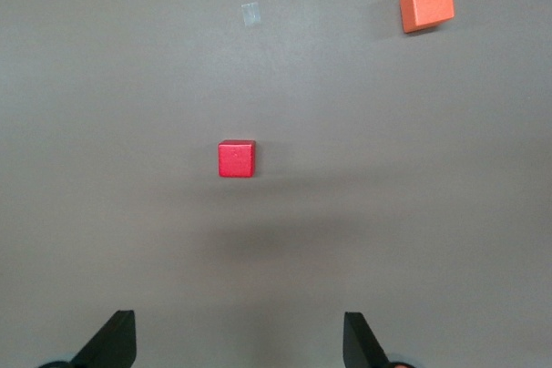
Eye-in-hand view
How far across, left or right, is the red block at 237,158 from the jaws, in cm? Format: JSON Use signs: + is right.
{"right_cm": -2.8}
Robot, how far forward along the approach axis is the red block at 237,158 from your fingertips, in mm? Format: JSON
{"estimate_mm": 350}
